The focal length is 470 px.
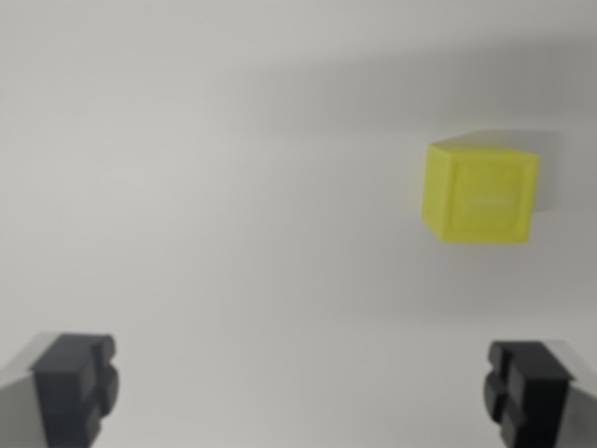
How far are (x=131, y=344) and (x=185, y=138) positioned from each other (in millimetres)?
170

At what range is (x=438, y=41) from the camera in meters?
0.312

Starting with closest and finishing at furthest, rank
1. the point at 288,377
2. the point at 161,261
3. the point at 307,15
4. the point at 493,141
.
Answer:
1. the point at 307,15
2. the point at 493,141
3. the point at 161,261
4. the point at 288,377

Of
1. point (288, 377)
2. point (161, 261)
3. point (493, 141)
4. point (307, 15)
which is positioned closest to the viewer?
point (307, 15)

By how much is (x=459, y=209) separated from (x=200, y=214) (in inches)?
7.13

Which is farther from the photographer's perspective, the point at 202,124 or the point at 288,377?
the point at 288,377

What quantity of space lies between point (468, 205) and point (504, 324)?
129 millimetres

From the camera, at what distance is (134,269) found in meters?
0.360

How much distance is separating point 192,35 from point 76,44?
78mm

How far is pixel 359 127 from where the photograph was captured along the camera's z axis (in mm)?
328

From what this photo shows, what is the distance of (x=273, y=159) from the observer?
0.335 metres

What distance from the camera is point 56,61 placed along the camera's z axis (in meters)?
0.320

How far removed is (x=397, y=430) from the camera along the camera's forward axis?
0.393 meters

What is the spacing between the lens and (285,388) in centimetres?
38.5

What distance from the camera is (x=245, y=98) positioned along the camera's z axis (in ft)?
1.064

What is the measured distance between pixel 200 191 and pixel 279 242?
6.8 cm

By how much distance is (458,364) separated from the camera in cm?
37.5

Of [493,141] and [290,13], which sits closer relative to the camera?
[290,13]

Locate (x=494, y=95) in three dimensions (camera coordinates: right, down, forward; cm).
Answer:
(12.8, -8.8, 32.1)

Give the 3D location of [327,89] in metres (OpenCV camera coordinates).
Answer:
(0.015, -0.093, 0.322)

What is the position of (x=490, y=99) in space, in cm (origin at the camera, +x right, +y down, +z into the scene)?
(12.5, -8.5, 32.2)

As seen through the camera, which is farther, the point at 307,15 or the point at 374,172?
the point at 374,172

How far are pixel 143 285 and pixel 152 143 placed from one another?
109 millimetres
